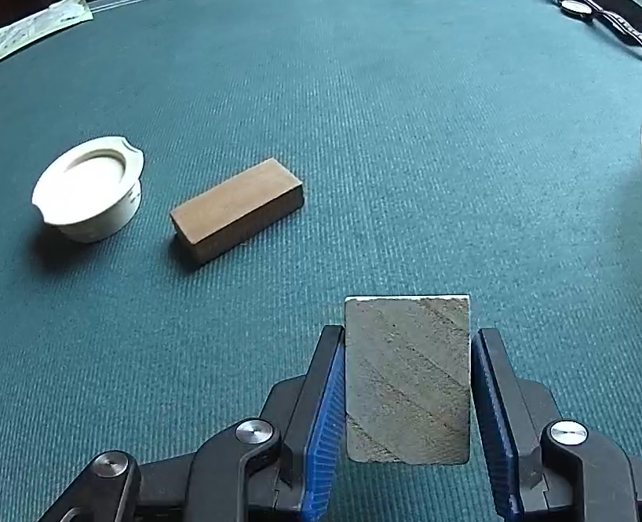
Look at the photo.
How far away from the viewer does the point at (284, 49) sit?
~339 mm
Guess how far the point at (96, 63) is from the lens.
~363 mm
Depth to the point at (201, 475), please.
~73 mm
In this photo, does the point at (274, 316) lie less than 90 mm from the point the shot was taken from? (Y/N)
N
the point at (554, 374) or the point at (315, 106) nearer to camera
the point at (554, 374)
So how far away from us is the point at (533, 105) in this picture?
~273 mm
